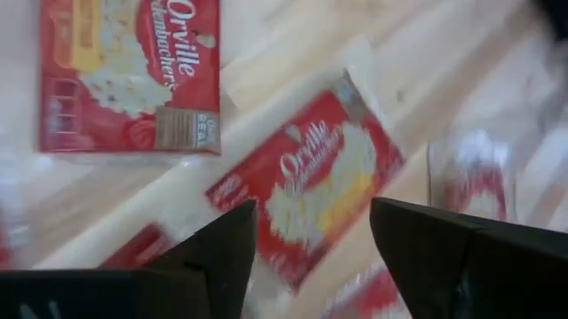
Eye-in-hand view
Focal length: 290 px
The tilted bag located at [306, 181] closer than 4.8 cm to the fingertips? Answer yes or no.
No
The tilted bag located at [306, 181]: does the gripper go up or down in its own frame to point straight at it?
Down
